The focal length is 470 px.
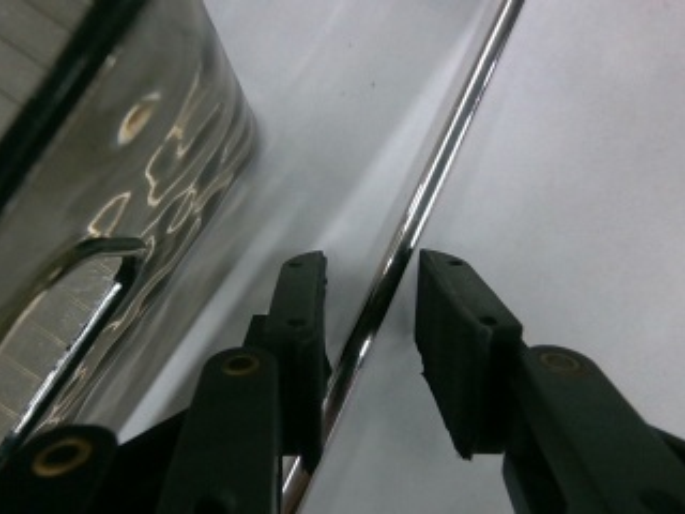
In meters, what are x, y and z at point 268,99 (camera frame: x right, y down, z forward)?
(-0.018, -0.037, 0.110)

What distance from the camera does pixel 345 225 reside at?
0.368ft

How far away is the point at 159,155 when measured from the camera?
0.059 metres

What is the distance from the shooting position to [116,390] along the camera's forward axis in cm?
11.1

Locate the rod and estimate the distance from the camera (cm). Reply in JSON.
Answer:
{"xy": [435, 161], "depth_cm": 11.2}

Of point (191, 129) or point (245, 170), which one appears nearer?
point (191, 129)

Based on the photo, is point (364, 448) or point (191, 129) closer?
point (191, 129)

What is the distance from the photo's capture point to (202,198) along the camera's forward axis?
0.300ft

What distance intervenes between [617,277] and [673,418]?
3.9cm

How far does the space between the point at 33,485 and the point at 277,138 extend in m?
0.083

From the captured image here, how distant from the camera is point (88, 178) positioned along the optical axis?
0.150ft

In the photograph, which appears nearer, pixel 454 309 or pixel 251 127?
pixel 454 309

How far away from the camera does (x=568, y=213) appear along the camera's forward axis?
0.375 feet

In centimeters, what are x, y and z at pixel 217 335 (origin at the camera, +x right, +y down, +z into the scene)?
(-3.0, 1.9, 11.2)

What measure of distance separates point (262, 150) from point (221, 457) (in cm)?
7.6

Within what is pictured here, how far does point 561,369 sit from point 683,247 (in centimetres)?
7.5

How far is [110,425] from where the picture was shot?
0.363ft

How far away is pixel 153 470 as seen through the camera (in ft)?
0.197
